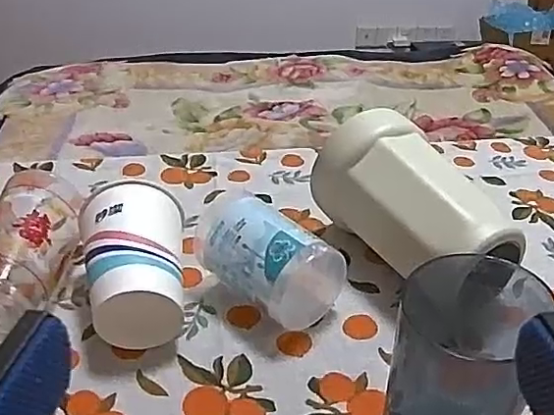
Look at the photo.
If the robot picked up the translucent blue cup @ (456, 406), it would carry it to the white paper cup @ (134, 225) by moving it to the left in the frame.
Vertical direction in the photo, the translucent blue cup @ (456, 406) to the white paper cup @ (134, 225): up.
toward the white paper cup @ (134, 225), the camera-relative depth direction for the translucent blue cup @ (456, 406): farther
